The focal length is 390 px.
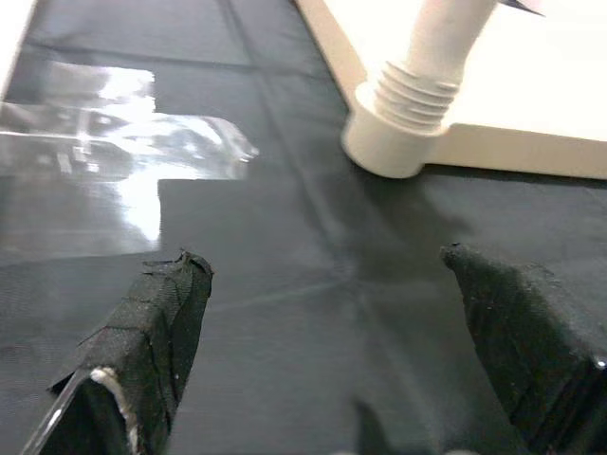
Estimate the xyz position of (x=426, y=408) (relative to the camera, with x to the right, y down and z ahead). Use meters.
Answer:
(0.050, 0.075, 0.159)

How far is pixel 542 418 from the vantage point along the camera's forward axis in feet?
0.225

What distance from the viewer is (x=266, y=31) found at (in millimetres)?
356

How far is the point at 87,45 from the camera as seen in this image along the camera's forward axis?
0.269 m

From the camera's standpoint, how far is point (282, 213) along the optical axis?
21.1cm

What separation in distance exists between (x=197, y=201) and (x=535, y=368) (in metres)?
0.169

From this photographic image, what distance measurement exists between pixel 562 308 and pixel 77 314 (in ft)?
0.519

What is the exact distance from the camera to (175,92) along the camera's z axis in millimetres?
260

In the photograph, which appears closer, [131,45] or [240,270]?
[240,270]

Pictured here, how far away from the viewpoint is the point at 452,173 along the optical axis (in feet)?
0.918

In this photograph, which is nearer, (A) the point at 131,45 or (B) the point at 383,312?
(B) the point at 383,312

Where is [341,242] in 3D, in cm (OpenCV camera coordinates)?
(1.9, 0.9, 20.7)

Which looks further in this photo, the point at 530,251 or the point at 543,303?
the point at 530,251

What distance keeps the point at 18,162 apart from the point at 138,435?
18.0 centimetres

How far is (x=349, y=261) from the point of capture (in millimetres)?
200

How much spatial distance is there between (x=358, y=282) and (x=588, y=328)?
13.0 cm

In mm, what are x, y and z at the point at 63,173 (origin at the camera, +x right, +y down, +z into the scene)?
(-120, -25, 191)

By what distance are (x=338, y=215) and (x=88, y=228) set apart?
4.91 inches

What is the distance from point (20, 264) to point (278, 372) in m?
0.113

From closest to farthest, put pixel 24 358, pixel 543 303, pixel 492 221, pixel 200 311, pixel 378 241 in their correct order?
pixel 543 303 → pixel 200 311 → pixel 24 358 → pixel 378 241 → pixel 492 221

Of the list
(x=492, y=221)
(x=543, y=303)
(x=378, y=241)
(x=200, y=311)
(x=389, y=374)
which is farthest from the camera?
(x=492, y=221)

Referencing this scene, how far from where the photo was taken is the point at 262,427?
0.139 m

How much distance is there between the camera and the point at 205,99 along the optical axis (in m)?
0.264
